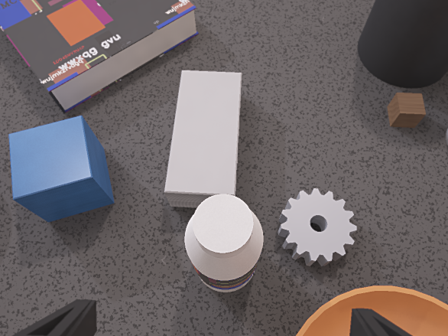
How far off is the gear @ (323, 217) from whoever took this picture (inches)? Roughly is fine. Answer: ~10 in
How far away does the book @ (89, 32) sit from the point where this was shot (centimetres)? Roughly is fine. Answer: ~32 cm
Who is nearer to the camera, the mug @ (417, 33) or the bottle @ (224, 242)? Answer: the bottle
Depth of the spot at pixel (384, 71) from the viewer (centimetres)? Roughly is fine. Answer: ~32 cm
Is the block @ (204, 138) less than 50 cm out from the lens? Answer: yes
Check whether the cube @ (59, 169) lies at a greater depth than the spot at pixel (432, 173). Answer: no
